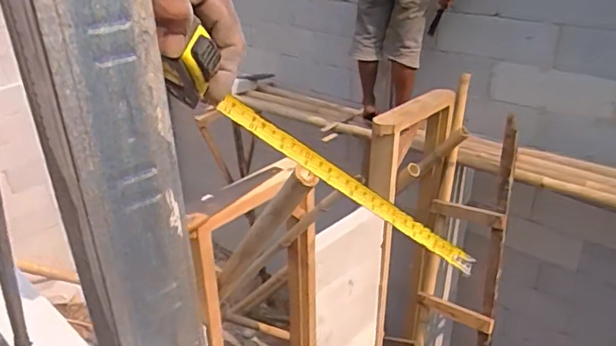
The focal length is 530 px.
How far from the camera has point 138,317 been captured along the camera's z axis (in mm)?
193

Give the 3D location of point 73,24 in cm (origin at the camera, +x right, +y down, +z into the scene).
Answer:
(-6.4, -4.1, 14.4)

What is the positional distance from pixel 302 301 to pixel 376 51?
1170mm

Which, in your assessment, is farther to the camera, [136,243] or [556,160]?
[556,160]

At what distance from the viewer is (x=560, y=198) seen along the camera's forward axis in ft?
7.409

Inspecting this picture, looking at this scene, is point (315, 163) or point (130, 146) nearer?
point (130, 146)

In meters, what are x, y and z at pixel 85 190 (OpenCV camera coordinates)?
(-0.069, 0.005, 0.162)

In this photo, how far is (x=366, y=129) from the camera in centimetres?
254.6

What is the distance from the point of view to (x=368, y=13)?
2.284m

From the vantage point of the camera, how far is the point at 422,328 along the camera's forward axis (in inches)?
96.94

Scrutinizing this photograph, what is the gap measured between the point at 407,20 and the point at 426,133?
18.86 inches

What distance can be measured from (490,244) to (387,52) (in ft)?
3.099

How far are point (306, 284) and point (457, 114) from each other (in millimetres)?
918

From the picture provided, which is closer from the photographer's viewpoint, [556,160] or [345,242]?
[345,242]

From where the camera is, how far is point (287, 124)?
288.6cm

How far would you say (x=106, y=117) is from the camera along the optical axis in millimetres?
159

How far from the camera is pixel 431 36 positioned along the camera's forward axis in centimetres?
238.0

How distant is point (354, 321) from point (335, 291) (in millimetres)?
277

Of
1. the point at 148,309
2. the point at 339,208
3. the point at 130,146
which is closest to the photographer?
the point at 130,146

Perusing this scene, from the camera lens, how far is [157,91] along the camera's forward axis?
167 millimetres

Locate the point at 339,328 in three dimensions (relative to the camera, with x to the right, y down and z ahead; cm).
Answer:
(13.2, 63.8, 215.9)

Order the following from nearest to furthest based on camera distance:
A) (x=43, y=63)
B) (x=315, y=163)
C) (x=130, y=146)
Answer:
1. (x=43, y=63)
2. (x=130, y=146)
3. (x=315, y=163)

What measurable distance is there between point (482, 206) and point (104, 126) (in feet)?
7.355
